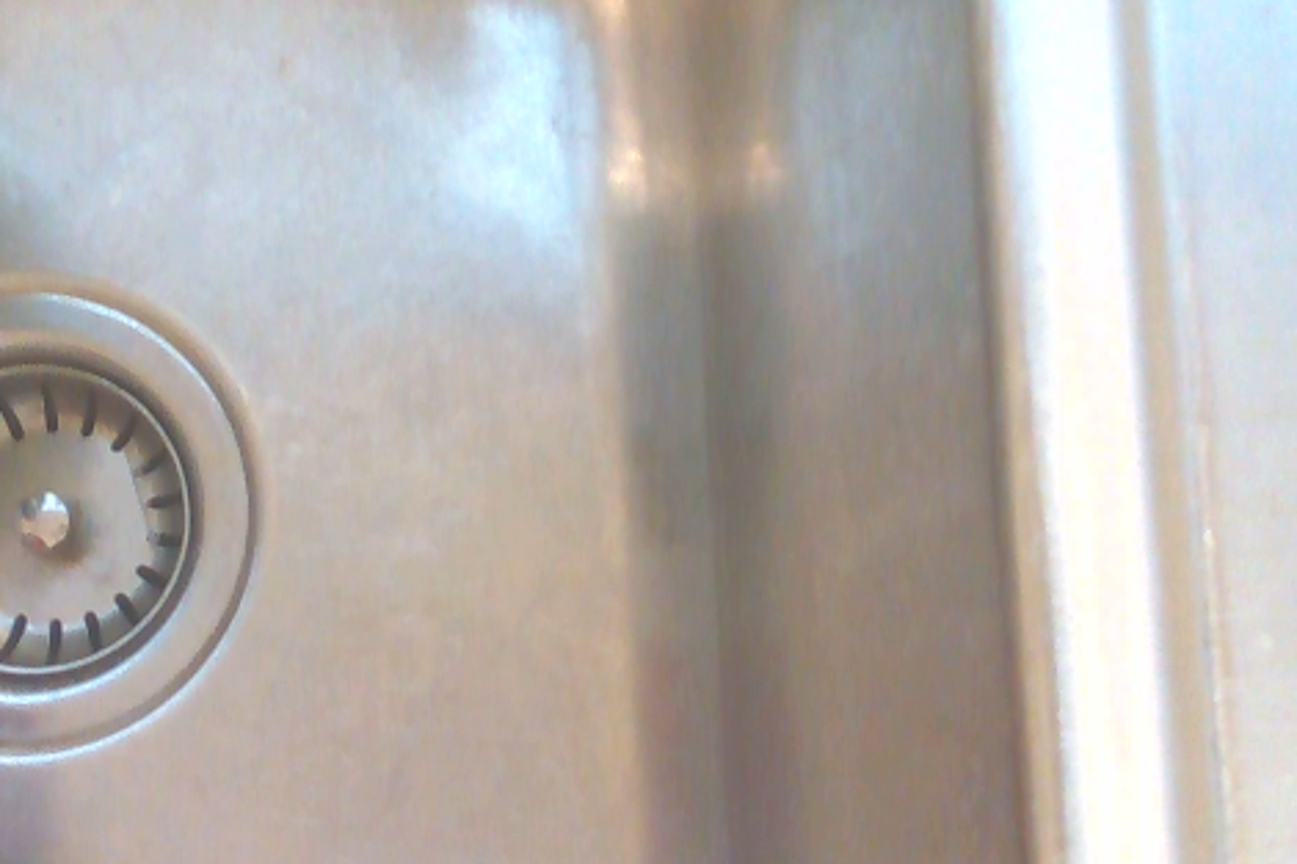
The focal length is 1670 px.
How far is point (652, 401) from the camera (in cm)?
40.3
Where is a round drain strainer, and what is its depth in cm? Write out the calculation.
Location: (37, 503)
Edges: (8, 367), (59, 672)
Size in pixels = √((59 - 8)² + (672 - 367)²) = 309 px
Actual size ≈ 7.6 cm
Distance from the camera = focal length · actual size / size in pixels = 1670 · 7.6 / 309 = 41.1 cm
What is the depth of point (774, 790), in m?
0.372
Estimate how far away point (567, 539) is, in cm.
40.6
